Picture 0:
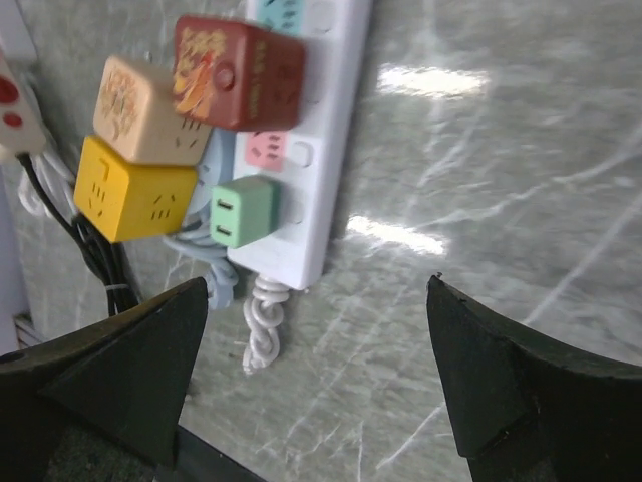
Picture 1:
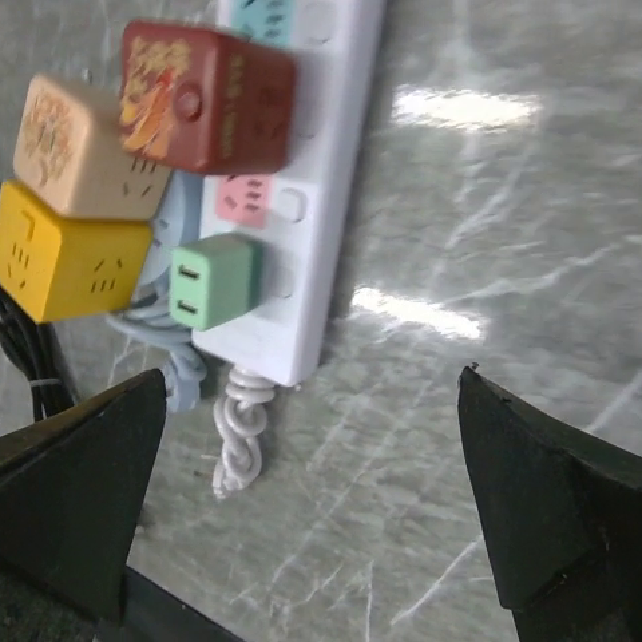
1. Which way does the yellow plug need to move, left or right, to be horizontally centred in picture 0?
Right.
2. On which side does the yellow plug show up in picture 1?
Left.
